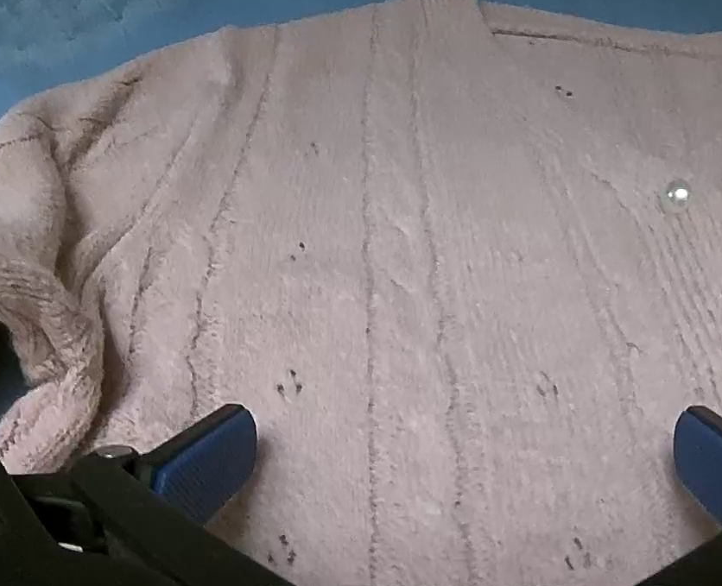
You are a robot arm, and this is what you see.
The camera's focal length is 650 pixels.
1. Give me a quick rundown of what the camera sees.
A pale pink cable-knit garment is laid out on a blue surface, with a sleeve bunched up on the left. It has small dark marks scattered over it and a shiny round pearl-like bead on the right. Two gripper fingers reach in from the bottom corners.
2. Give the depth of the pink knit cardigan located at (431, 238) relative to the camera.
About 20.9 centimeters.
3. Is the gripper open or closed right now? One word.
Open
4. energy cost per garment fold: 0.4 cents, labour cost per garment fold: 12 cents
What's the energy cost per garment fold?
0.4 cents
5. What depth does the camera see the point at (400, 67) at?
I'd estimate 27.4 centimeters.
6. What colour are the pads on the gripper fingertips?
The fingertip pads are blue.
